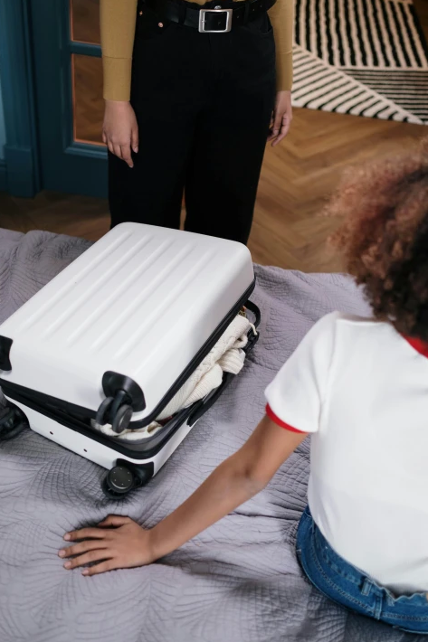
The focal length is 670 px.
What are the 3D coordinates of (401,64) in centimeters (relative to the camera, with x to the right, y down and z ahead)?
(98, -134, 348)

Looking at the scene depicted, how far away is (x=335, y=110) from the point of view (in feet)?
9.94

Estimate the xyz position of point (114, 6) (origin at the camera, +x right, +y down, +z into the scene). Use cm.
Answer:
(-19, -59, 124)

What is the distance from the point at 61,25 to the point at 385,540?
176 centimetres

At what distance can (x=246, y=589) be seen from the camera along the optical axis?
3.08ft

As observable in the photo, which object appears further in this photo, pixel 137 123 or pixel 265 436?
pixel 137 123

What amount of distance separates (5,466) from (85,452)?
13cm

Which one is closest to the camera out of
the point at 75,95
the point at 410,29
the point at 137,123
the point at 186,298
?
the point at 186,298

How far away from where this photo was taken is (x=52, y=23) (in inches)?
76.9

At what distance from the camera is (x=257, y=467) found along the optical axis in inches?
29.6

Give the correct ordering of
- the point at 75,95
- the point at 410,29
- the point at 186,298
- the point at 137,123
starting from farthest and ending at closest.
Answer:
the point at 410,29, the point at 75,95, the point at 137,123, the point at 186,298

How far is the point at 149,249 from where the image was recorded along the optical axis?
126cm

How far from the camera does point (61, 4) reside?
1918 mm

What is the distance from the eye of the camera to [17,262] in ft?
4.97

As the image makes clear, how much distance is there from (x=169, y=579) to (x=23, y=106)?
1.65m

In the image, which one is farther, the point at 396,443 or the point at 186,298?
the point at 186,298

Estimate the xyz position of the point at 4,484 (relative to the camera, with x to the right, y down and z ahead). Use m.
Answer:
(-0.33, 0.26, 1.06)

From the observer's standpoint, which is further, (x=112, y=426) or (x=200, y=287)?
(x=200, y=287)

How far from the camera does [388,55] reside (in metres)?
3.54

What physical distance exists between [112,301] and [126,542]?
389 millimetres

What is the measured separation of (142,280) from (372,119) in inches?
86.3

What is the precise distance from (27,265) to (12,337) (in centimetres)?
50

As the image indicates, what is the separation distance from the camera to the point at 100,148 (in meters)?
2.20
